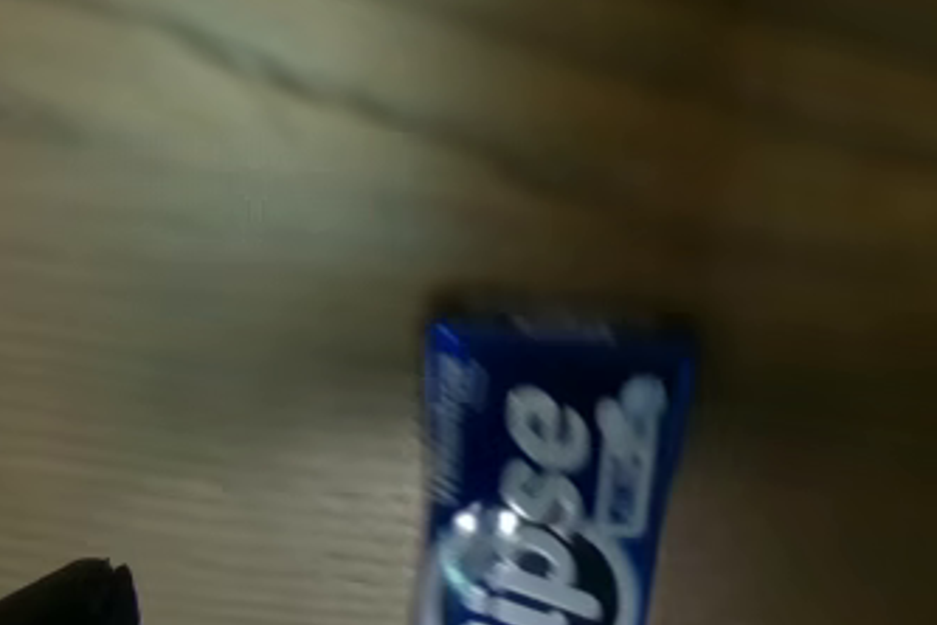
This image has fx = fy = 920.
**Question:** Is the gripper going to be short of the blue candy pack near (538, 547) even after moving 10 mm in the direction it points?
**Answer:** yep

